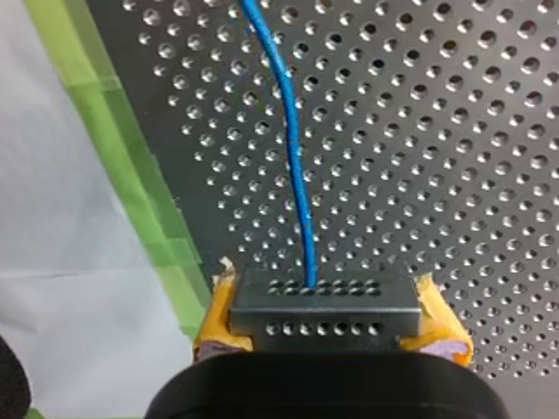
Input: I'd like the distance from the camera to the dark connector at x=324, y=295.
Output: 11.5 cm.
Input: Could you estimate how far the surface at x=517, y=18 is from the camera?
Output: 27.0 cm.
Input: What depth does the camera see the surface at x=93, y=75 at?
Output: 34.7 cm.
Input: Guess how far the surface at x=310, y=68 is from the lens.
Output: 31.1 cm.
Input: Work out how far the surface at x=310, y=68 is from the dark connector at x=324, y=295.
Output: 22.1 cm.
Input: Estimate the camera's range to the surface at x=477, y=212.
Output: 33.7 cm.
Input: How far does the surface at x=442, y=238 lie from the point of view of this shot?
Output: 35.4 cm.
